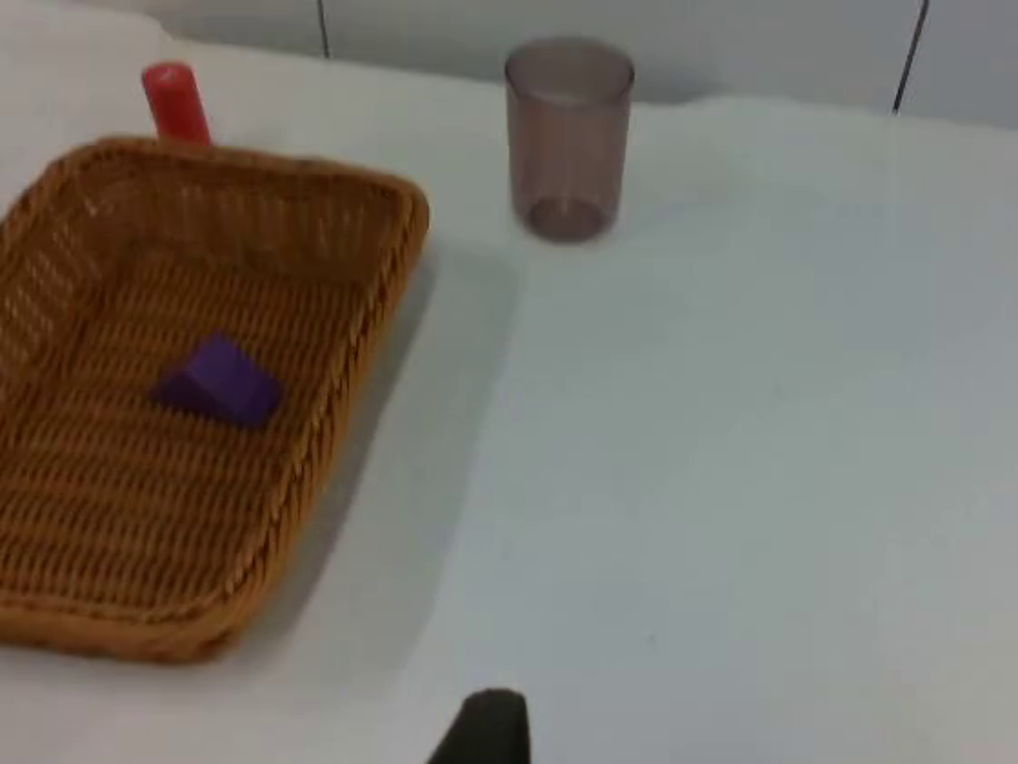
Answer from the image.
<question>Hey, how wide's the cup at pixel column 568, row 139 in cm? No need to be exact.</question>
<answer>6 centimeters</answer>
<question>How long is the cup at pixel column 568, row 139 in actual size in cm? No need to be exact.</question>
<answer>11 centimeters</answer>
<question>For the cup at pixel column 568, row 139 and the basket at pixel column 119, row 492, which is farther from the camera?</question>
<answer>the cup</answer>
